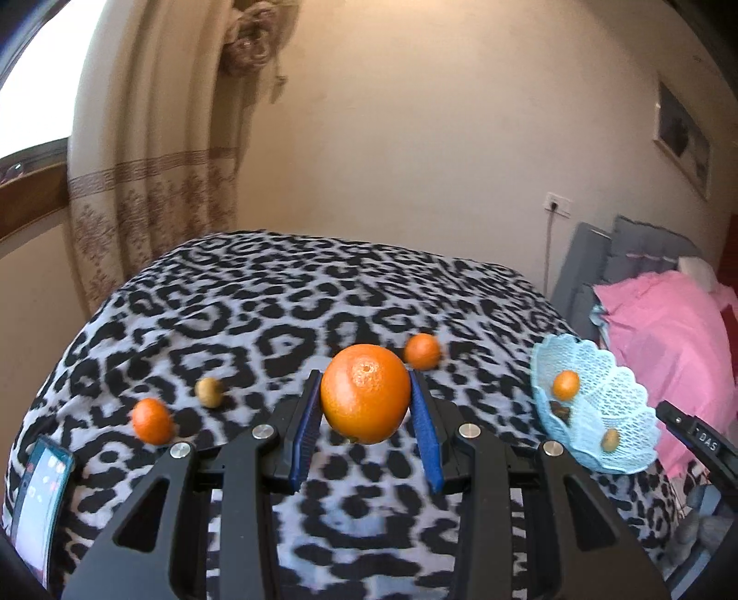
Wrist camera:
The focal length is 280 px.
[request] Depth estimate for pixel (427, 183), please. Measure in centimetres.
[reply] about 113.0 cm
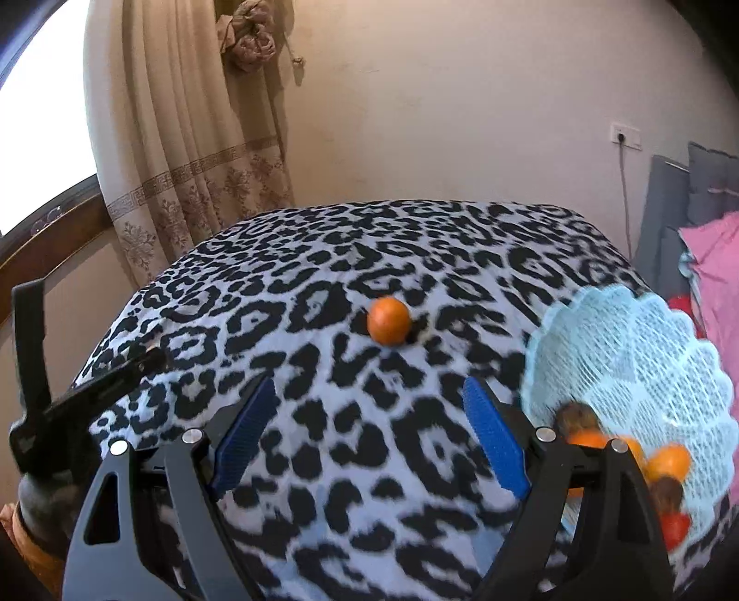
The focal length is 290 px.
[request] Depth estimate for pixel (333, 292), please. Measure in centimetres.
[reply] about 30.7 cm
